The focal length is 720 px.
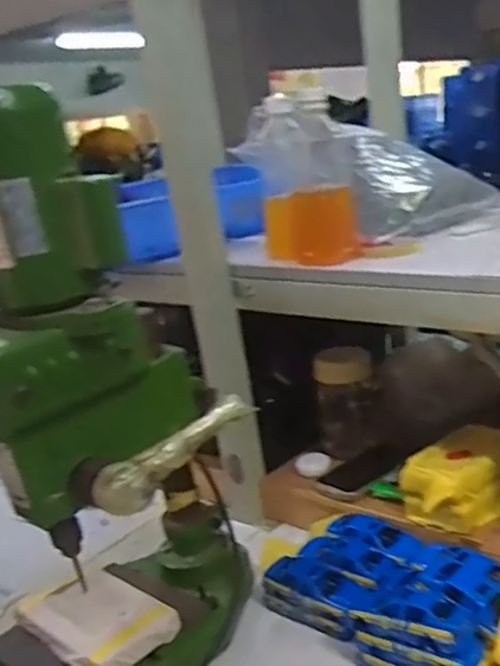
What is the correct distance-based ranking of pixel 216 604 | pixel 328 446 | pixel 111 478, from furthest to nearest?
pixel 328 446
pixel 216 604
pixel 111 478

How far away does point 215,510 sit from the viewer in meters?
0.87

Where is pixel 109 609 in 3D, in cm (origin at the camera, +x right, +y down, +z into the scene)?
(-15.2, 29.9, 76.4)

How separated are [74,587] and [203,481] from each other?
190 millimetres

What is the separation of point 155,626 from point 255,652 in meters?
0.12

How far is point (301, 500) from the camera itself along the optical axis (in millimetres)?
950

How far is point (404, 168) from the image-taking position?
3.274 feet

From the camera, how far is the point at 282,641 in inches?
30.96

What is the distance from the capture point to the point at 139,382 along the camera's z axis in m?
0.75

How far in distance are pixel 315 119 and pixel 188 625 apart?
0.58m

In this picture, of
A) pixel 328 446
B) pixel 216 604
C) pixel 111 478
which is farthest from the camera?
pixel 328 446

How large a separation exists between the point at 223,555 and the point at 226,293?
33.8cm

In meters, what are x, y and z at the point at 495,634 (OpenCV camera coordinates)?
(0.239, 0.294, 0.642)

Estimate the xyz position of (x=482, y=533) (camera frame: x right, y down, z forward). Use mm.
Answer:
(279, 240, 810)

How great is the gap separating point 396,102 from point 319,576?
854 millimetres

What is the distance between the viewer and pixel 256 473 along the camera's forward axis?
1024 millimetres

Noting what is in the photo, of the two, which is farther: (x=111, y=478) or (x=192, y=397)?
(x=192, y=397)

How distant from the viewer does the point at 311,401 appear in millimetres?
1157

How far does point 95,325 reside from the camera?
2.256 feet

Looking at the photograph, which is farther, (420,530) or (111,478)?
(420,530)

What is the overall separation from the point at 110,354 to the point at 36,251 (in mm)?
113

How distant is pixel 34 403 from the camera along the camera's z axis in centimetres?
65.2
